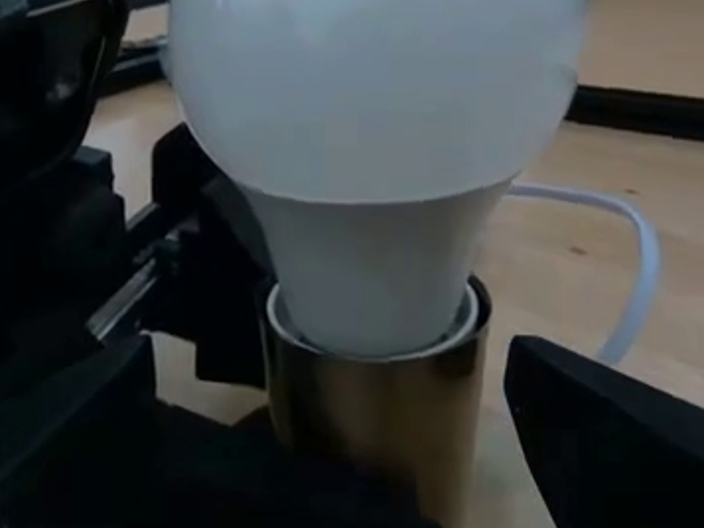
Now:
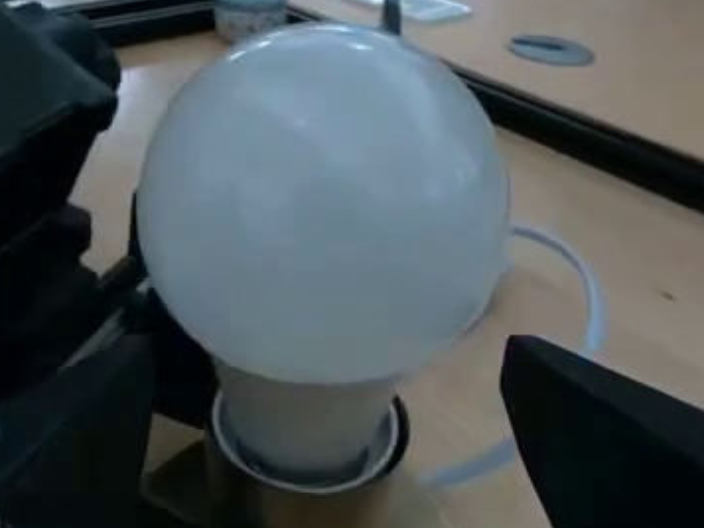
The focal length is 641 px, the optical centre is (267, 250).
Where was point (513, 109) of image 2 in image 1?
hidden
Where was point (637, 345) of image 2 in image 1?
[619, 231]
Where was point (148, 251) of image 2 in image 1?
moved
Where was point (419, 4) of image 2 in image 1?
hidden
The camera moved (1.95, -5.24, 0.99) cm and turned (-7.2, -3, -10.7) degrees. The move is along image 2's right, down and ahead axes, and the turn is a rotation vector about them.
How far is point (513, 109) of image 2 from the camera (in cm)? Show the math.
Same point in image 1: hidden, so can't triangulate
Depth by eye ≈ 43.3 cm
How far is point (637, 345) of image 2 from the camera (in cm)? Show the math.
Same point in image 1: (619, 231)
Lens distortion: small
Without the rotation = (619, 231) rotated by (7.2, 3, 10.7) degrees = (671, 220)
Shift in y = 220 - 345 = -125 px
Pixels from centre = 220 - 250 = -30 px
Depth = (focal length × move down - pixels from centre × move ahead) / shift = (641 × (-5.24) - (-30) × 0.99) / (-125) = (-3358.84 - (-29.7)) / (-125) = -3329.14 / (-125) = 26.6 cm
